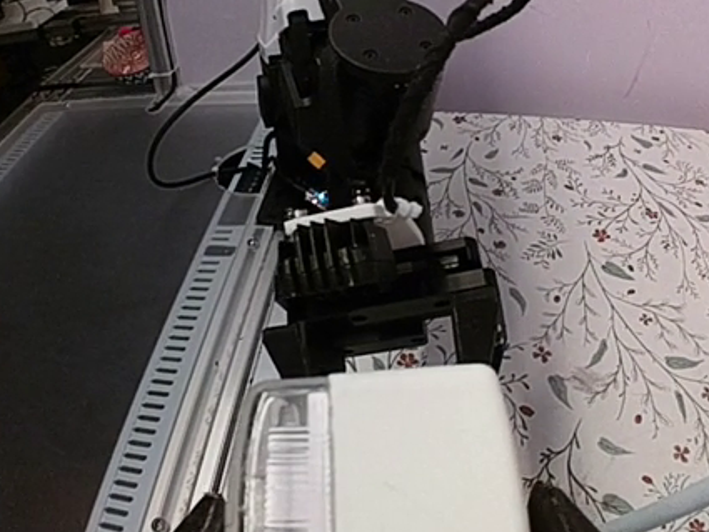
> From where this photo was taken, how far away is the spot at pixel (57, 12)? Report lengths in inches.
It's 44.1 in away.
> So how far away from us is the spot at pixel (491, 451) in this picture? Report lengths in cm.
Somewhere near 6.7 cm.
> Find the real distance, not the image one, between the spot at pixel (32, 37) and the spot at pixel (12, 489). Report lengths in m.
approx 1.114 m
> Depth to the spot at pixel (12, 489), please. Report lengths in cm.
About 34.5 cm.
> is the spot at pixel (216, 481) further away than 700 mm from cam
no
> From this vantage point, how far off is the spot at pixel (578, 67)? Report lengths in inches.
Its depth is about 27.8 in.
